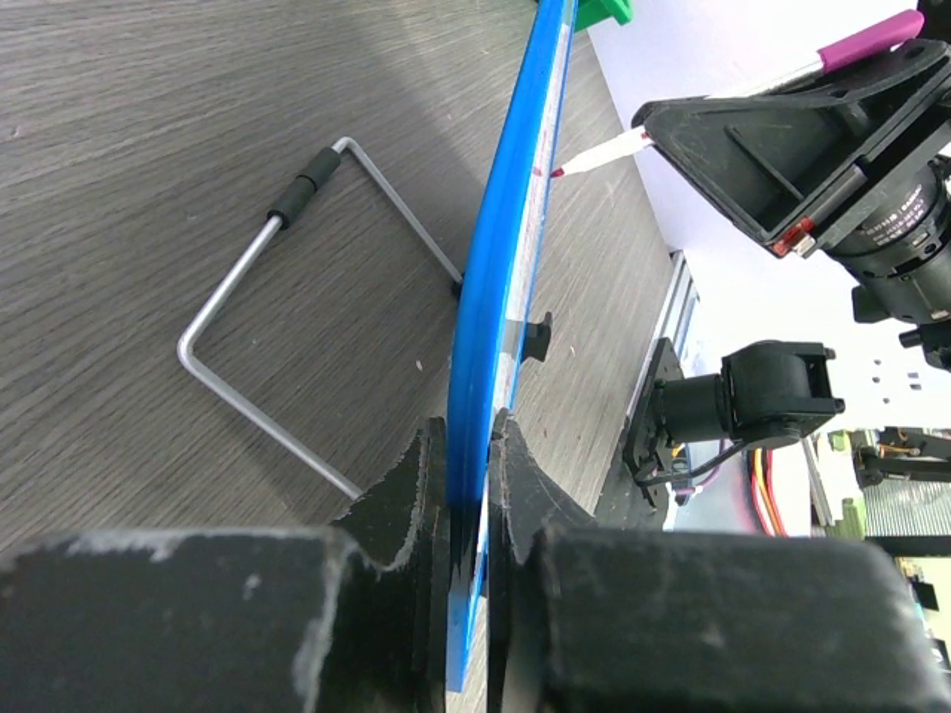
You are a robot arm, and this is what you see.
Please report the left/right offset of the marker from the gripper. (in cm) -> 18.8 cm right
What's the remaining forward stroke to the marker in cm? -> 18.8 cm
